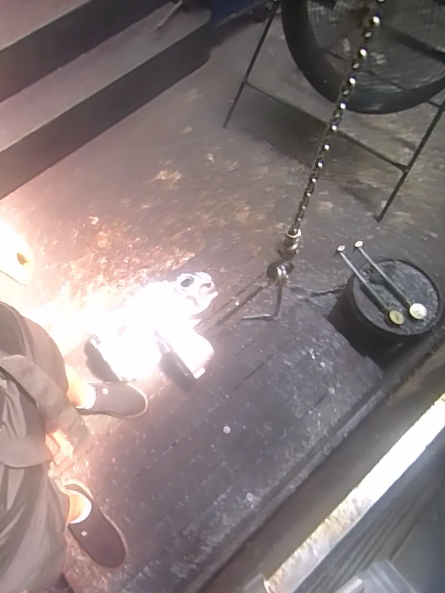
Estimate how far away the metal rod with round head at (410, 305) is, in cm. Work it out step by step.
Opposite edges: (353, 245), (424, 319)
Actual size ≈ 36.1 cm
Size in the image = √((424 - 353)² + (319 - 245)²) = 103 px
Focal length ≈ 390 px
Distance = focal length × actual size / size in the image = 390 × 36.1 / 103 = 136.7 cm
